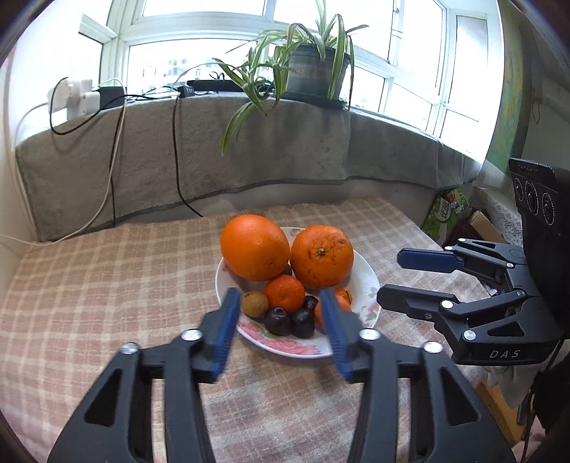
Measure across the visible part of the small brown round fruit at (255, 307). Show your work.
Physical size ~ 2.7 cm
Endpoints: (255, 290), (255, 320)
Size in the image = 320 - 290 = 30 px
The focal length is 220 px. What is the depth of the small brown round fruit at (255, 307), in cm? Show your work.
Depth = focal length * physical size / size in the image = 220 * 2.7 / 30 = 19.8 cm
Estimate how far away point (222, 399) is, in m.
0.141
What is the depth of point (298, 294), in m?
0.201
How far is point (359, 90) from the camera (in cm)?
110.5
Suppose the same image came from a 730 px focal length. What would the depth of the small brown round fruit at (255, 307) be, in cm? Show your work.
Depth = focal length * physical size / size in the image = 730 * 2.7 / 30 = 65.7 cm
